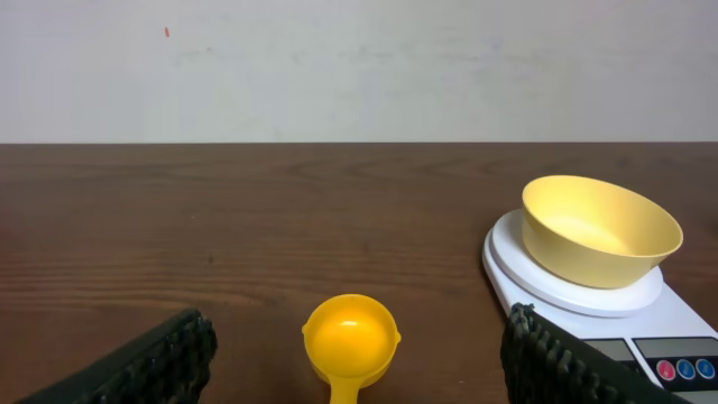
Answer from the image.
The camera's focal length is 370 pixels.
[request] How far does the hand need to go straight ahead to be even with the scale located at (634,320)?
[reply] 14.1 cm
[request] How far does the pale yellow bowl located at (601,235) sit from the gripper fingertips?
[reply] 33.2 cm
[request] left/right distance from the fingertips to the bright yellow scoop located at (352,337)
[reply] 0.7 cm left
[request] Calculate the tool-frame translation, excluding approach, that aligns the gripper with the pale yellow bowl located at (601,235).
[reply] 22.5 cm right and 10.4 cm down
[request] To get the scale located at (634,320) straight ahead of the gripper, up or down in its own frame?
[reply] down
